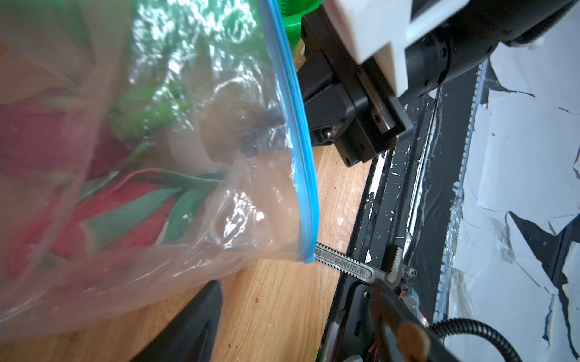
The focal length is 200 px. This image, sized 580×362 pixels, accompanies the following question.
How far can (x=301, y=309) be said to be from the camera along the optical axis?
23.5 cm

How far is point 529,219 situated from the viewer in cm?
28.5

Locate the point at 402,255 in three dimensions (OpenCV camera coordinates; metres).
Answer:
(0.138, 0.095, 0.256)

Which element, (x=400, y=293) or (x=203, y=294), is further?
(x=400, y=293)

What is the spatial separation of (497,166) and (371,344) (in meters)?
0.289

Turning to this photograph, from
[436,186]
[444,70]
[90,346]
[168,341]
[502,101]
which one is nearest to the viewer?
[168,341]

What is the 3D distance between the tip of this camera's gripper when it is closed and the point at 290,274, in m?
0.157

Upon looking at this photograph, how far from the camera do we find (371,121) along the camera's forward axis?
5.50 inches

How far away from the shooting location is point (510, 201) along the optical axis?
286 mm

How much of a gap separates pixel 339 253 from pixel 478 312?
0.631 feet

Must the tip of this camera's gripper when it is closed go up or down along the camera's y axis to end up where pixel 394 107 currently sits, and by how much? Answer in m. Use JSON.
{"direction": "up", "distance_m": 0.089}

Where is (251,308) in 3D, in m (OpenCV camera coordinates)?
(-0.048, 0.141, 0.230)

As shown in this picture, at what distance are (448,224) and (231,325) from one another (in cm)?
29.5

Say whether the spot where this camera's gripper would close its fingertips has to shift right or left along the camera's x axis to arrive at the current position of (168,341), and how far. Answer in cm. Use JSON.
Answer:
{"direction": "left", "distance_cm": 3.8}

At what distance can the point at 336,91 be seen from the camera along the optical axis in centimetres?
13.1

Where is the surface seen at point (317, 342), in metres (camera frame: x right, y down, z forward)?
(0.028, 0.179, 0.232)

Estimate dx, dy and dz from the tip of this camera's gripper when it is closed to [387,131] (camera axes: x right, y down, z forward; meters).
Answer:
(0.061, -0.077, 0.037)

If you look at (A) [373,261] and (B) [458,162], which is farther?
(B) [458,162]

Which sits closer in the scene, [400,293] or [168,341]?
[168,341]

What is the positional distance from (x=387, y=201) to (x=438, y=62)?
169 millimetres

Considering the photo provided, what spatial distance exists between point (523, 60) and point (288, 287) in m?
0.486

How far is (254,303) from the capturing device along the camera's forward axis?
0.231 meters

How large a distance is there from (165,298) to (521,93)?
559mm

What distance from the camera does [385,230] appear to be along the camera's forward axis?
26.1 centimetres

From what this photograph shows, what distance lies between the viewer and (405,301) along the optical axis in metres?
0.230

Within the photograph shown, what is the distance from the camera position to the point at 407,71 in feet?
0.429

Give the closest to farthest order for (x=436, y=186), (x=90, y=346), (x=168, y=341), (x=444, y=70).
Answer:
1. (x=168, y=341)
2. (x=444, y=70)
3. (x=90, y=346)
4. (x=436, y=186)
